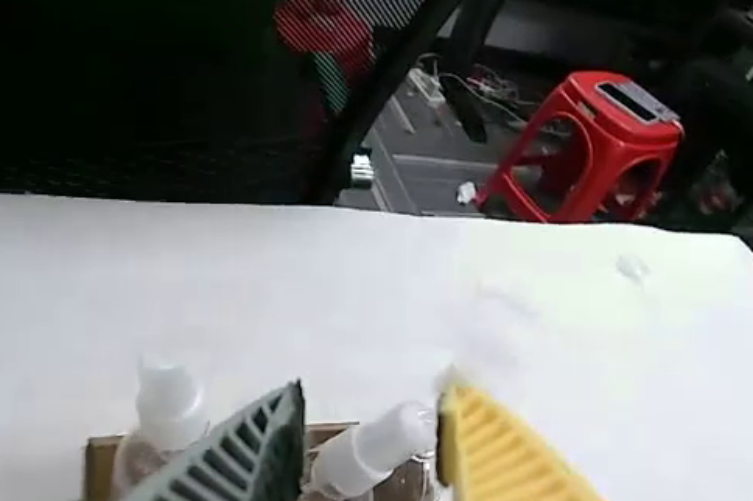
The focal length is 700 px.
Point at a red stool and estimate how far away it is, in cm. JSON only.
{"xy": [627, 129], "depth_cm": 161.4}
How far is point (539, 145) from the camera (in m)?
1.95
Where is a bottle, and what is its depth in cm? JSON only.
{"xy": [175, 422], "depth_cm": 23.2}
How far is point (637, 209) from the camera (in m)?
1.83
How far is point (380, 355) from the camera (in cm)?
46.4
